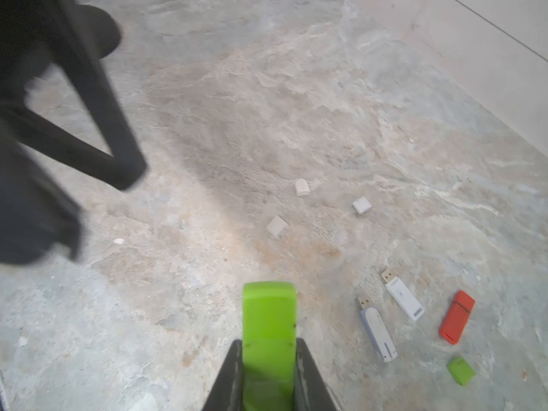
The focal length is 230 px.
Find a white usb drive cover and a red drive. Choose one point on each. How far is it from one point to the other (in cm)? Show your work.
White usb drive cover: at (373, 323), depth ≈ 23.6 cm
Red drive: at (451, 330), depth ≈ 24.2 cm
Offset in the image plane ≈ 8.5 cm
Depth offset = 24.2 − 23.6 = 0.6 cm
Straight-line distance = √(offset in the image plane² + depth offset²) = √(8.5² + 0.6²) = 8.5 cm
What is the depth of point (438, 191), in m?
0.32
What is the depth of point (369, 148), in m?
0.34
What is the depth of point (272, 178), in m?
0.30
